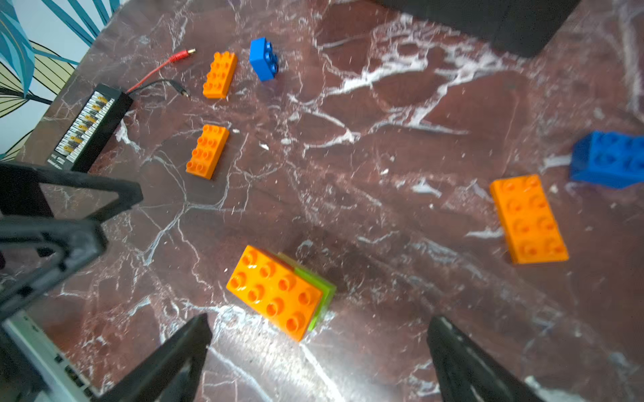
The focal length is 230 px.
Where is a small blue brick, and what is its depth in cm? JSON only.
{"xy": [262, 59], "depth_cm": 24.9}
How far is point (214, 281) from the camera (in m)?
0.220
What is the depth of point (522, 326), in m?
0.153
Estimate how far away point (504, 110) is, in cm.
19.0
